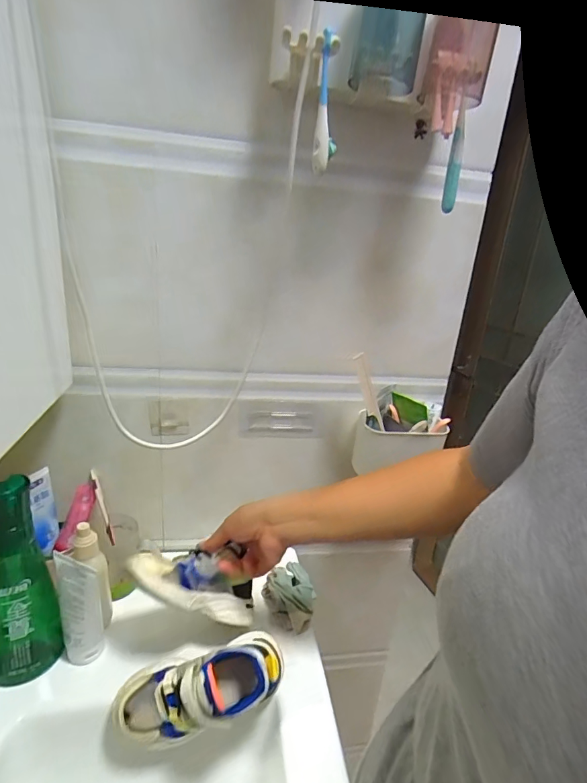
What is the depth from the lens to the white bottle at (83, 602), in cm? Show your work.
Edge pixels: (77, 524), (93, 661)
Actual size across the line of sight ≈ 17.2 cm
Size in the image = √((93 - 77)² + (661 - 524)²) = 138 px
Focal length ≈ 420 px
Distance from the camera = focal length × actual size / size in the image = 420 × 17.2 / 138 = 52.3 cm
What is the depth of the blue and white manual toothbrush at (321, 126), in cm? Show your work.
Edge pixels: (324, 31), (323, 172)
Actual size across the line of sight ≈ 15.4 cm
Size in the image = √((324 - 323)² + (172 - 31)²) = 141 px
Distance from the camera = focal length × actual size / size in the image = 420 × 15.4 / 141 = 45.9 cm
